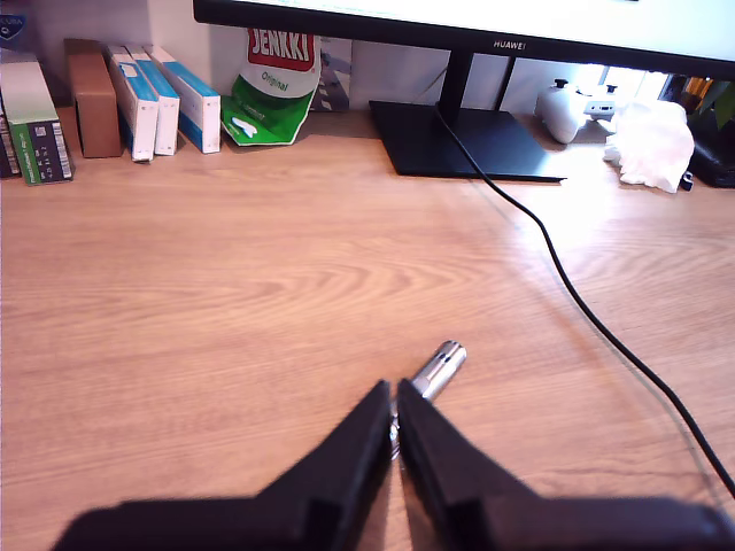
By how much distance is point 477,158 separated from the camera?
0.54 meters

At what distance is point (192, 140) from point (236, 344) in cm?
26.8

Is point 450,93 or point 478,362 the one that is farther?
point 450,93

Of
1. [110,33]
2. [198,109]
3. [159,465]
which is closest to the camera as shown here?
[159,465]

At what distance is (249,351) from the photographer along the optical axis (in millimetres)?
291

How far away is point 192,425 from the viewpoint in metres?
0.25

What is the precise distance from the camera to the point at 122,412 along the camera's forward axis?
0.25 meters

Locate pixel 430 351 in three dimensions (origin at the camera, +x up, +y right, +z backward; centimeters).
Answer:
(-4.0, 3.0, -31.3)

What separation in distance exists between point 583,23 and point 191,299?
1.402 feet

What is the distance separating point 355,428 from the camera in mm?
103

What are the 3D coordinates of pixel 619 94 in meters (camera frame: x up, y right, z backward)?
(0.234, 0.292, -0.638)

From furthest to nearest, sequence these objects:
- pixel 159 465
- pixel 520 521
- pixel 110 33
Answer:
pixel 110 33, pixel 159 465, pixel 520 521

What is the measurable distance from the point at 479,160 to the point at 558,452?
34.8 centimetres

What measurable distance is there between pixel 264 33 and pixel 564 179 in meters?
0.34

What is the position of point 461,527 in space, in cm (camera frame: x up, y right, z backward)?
(-3.1, 1.0, -6.6)

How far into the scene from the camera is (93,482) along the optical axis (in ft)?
0.72

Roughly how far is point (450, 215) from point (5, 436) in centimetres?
34.2

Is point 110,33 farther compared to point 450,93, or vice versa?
point 450,93

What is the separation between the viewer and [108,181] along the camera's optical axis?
408 millimetres

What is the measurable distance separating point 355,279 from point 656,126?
0.43m

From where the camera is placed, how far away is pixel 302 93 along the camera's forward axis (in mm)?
516

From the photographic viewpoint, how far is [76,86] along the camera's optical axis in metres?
0.41

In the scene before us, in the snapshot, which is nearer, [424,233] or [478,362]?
[478,362]
